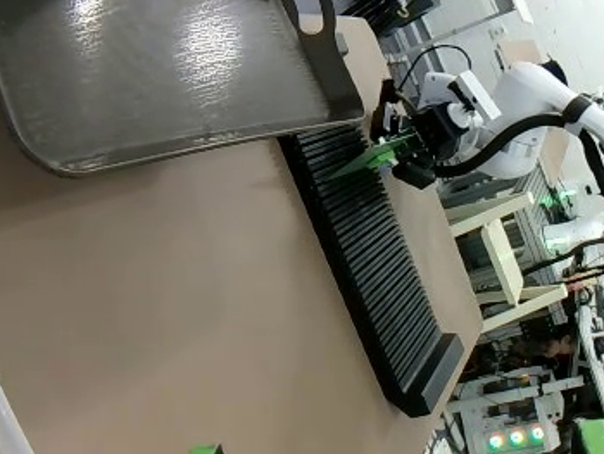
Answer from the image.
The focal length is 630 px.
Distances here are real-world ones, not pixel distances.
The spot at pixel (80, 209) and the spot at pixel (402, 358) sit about 45.4 cm from each other.
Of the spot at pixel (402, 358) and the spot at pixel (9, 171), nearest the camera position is the spot at pixel (9, 171).
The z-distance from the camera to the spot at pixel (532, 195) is 229.8 cm.
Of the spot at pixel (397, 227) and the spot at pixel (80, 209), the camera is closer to the spot at pixel (80, 209).
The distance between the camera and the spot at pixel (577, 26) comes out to 367.7 cm.
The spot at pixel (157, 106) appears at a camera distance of 40.9 cm.
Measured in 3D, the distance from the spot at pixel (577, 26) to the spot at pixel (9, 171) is 403.4 cm.
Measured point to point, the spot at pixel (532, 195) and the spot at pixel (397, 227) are 163.0 cm apart.
